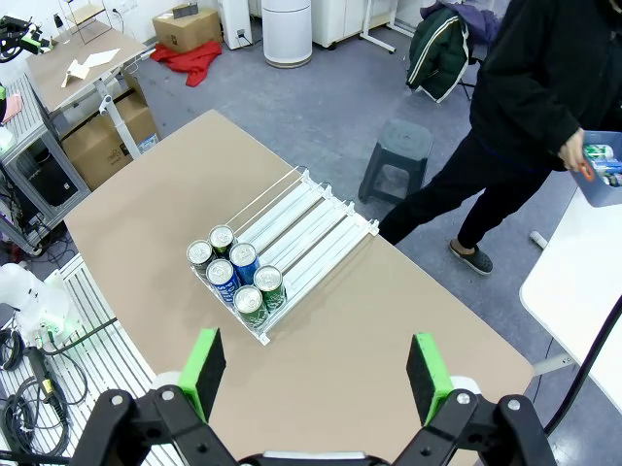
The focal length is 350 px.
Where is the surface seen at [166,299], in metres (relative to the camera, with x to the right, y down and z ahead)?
(-0.327, 0.133, 0.753)

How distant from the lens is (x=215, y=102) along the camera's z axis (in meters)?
2.36

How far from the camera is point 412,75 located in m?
2.12

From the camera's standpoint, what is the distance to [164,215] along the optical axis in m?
0.86

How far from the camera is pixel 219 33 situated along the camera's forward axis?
104.34 inches

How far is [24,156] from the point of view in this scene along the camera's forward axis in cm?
173.2

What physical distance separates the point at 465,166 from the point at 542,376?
4.148ft

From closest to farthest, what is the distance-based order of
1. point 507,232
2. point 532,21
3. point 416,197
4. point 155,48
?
point 532,21, point 416,197, point 507,232, point 155,48

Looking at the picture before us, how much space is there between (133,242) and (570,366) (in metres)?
2.10

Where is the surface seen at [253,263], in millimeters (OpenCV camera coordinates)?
(-104, 41, 648)

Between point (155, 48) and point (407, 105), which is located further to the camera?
point (155, 48)

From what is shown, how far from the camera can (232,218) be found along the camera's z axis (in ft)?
2.80

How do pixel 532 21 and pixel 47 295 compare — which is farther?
pixel 47 295

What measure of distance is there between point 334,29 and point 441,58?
38.26 inches

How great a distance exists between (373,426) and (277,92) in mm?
2339

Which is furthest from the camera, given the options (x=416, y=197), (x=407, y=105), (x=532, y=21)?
(x=407, y=105)

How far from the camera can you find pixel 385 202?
1948 mm

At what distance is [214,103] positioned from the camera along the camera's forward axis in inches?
92.78

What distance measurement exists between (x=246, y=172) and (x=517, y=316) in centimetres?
160.4

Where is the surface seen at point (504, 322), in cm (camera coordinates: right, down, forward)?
(104.4, 43.3, 162.6)

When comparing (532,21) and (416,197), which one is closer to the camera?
(532,21)

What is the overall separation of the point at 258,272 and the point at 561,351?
1.82 meters

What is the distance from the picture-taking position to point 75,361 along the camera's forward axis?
2.607 ft
